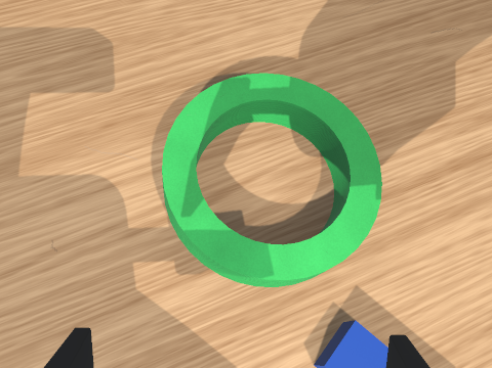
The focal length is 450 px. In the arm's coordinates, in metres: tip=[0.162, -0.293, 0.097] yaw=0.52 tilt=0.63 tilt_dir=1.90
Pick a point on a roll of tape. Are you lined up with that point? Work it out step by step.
Roll of tape: at (301, 117)
Spot straight below the gripper: (212, 356)
Gap right in the picture ~ 0.043 m
Gap up in the picture ~ 0.119 m
Picture right, in the arm's axes = (cos(yaw), sin(yaw)) = (cos(0.52), sin(0.52)) = (0.868, 0.497)
Picture up, in the arm's axes = (-sin(yaw), cos(yaw)) = (-0.497, 0.868)
Move = gap right * picture right + gap up * picture up = 0.043 * (0.868, 0.497) + 0.119 * (-0.497, 0.868) = (-0.022, 0.125) m
Goal = tip + move = (0.162, -0.293) + (-0.022, 0.125) = (0.140, -0.168) m
Length of the move = sqrt((-0.022)**2 + 0.125**2) = 0.127 m
Lined up (within 0.02 m)? 0.127 >= 0.02, so no
